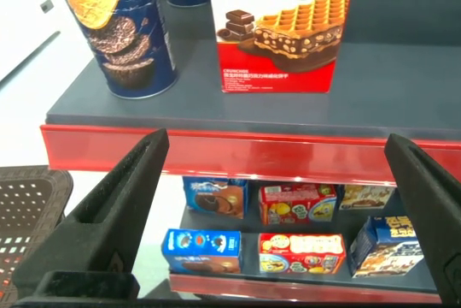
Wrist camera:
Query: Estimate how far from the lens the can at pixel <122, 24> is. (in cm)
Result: 20.4
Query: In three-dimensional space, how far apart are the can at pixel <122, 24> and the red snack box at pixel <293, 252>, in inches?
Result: 16.2
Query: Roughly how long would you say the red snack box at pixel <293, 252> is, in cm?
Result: 14.6
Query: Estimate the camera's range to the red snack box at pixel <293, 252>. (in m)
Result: 0.476
